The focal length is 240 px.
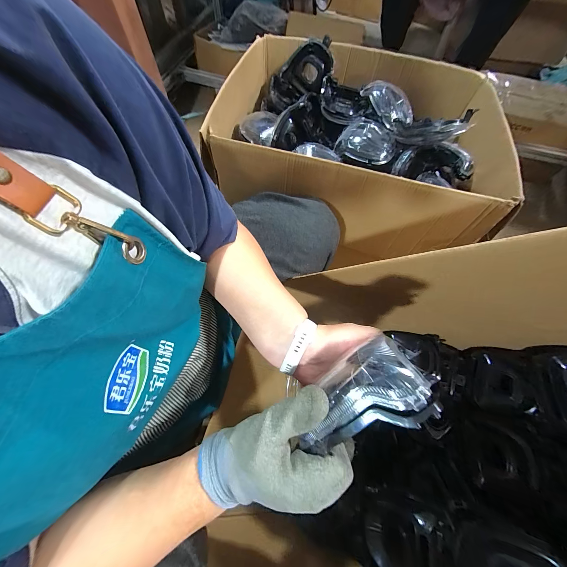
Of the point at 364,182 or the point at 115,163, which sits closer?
the point at 115,163

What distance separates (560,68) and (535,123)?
1.425 ft

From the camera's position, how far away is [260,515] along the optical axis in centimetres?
45.3

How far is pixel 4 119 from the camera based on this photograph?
118mm

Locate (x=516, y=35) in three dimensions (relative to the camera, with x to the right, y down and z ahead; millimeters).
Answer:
(1171, -1244, 1205)

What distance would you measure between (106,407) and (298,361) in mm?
180

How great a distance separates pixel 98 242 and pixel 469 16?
1943mm

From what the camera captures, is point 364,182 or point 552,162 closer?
point 364,182

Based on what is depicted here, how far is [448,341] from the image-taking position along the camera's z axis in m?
0.55

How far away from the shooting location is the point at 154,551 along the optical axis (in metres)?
0.21

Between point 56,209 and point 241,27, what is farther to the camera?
point 241,27

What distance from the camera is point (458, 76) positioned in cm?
62.2

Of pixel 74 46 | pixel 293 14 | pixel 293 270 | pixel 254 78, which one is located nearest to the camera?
pixel 74 46

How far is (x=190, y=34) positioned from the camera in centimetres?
111.0

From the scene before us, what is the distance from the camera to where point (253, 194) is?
0.56 meters

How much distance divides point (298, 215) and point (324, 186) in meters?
0.10

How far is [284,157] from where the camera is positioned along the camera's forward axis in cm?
47.1

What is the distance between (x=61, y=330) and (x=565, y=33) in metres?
2.08

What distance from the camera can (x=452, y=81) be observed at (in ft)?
2.10

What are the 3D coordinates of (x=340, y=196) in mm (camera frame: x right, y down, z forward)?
(123, -187, 517)

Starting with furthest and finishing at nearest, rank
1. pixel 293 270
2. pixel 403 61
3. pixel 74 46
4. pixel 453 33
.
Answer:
pixel 453 33 → pixel 403 61 → pixel 293 270 → pixel 74 46

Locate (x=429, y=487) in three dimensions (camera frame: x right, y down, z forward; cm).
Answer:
(26.4, 36.8, 43.4)

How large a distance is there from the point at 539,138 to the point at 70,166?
1.53 metres
